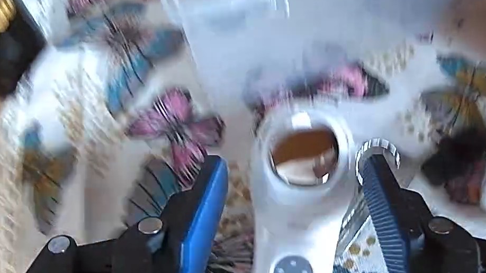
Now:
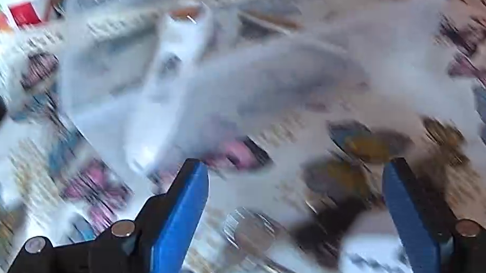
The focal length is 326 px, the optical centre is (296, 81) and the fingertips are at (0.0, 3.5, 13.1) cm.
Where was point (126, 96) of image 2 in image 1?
out of view
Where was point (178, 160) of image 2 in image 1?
[282, 86]
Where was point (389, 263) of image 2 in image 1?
out of view
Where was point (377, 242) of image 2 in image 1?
out of view
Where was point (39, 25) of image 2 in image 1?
out of view
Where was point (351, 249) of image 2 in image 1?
out of view
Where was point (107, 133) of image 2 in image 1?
[216, 38]
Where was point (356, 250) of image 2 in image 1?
out of view
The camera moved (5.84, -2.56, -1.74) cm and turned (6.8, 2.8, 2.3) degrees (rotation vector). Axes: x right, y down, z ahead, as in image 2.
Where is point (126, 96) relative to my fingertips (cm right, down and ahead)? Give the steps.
Match in image 1: out of view, so can't triangulate
Depth by eye ~ 13.3 cm
Right of the camera ~ -7.6 cm
Down from the camera ~ 0.7 cm
From the fingertips = (right, down, depth) - fingertips = (-7.6, 0.7, 13.3) - (0.0, 3.5, 13.1) = (-7.6, -2.8, 0.2) cm
Would the fingertips close on that exact spot? no
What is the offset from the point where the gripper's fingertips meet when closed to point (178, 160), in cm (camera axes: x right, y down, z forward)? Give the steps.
Match in image 1: (282, 86)
Lens distortion: too large to triangulate
Depth by eye ~ 18.8 cm
Right of the camera ~ -7.3 cm
Down from the camera ~ 4.9 cm
From the fingertips = (right, down, depth) - fingertips = (-7.3, 4.9, 18.8) - (0.0, 3.5, 13.1) = (-7.3, 1.4, 5.7) cm
Would the fingertips close on that exact spot? no
